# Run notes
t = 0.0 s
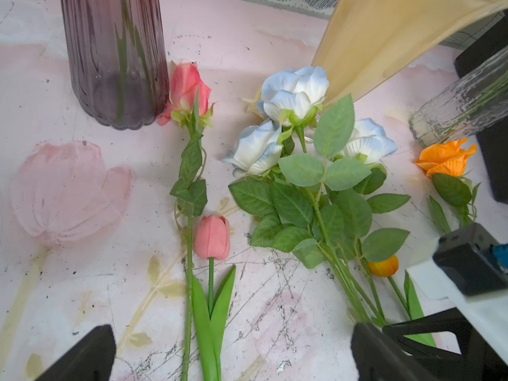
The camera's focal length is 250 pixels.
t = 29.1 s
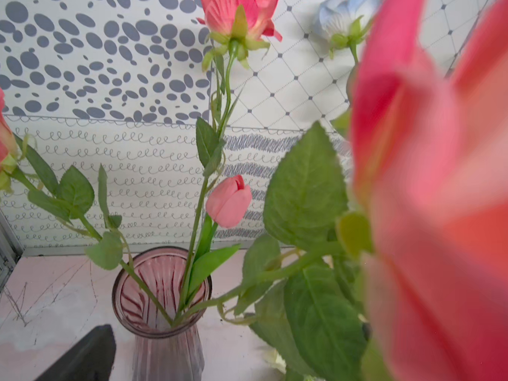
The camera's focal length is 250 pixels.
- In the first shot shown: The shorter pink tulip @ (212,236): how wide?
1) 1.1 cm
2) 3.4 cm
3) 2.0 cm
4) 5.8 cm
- 2
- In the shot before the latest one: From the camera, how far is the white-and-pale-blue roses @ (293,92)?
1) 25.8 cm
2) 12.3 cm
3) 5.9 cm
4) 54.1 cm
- 1
